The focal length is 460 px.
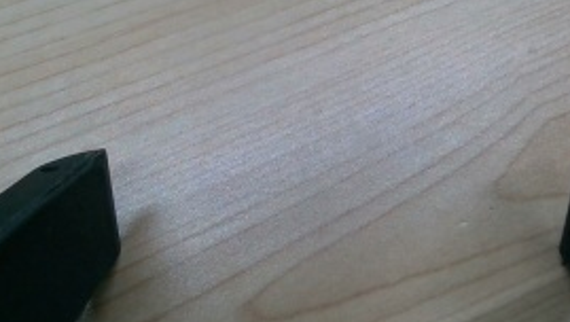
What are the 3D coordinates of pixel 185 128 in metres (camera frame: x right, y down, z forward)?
(-0.024, -0.008, 0.110)

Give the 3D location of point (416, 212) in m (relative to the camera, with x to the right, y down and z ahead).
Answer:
(0.029, 0.011, 0.101)

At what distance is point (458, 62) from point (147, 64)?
80mm

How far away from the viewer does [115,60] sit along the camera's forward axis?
0.387 feet

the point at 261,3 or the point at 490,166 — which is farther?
the point at 261,3

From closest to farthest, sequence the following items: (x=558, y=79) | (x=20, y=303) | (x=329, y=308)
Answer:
(x=20, y=303)
(x=329, y=308)
(x=558, y=79)

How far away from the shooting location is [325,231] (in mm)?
99

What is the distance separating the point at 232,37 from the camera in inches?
4.74

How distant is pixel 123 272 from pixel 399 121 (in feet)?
0.230

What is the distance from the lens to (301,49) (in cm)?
11.9

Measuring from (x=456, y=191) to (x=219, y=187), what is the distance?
0.053 metres

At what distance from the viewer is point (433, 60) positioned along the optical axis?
11.7 cm

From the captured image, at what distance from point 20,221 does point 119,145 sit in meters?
0.046

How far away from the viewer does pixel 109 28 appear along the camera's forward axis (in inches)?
4.80

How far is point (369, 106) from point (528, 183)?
40mm

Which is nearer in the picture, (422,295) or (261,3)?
(422,295)

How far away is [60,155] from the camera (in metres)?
0.107

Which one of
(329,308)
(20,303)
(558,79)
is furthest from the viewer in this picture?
(558,79)

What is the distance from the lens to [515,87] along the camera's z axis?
11.3 centimetres

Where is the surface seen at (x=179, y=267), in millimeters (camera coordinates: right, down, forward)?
(-22, 22, 97)

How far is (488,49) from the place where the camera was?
11.8 cm

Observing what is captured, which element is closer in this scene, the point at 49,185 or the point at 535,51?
the point at 49,185

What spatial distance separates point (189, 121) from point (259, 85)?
0.064ft
